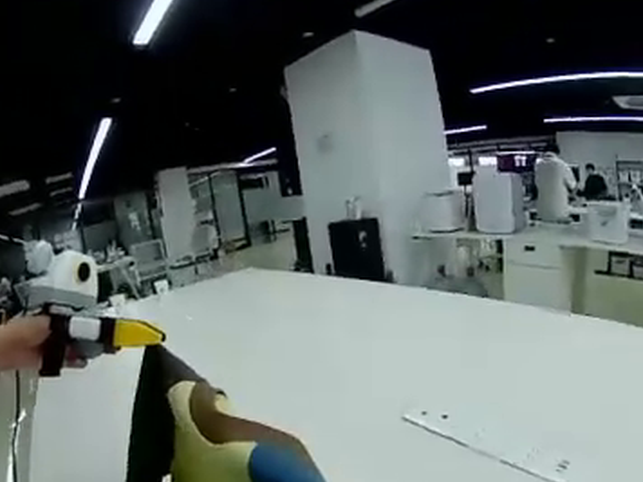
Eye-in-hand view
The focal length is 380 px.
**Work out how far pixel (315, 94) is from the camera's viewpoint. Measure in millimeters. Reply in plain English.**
The range from the camera to pixel (315, 94) is 3405 millimeters.

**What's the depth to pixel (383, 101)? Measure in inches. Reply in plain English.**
From the viewpoint of this photo, pixel (383, 101) is 120.2 inches away.

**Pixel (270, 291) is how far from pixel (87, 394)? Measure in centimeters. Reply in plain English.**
The vector from pixel (87, 394) to pixel (270, 291) has a length of 81.1 centimeters.

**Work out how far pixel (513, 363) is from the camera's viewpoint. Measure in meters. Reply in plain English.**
The z-distance from the camera to pixel (513, 363) is 0.622 meters.

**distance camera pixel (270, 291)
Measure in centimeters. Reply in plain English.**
Relative to the camera, pixel (270, 291) sits at a depth of 143.0 centimeters.

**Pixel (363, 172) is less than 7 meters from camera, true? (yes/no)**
Yes

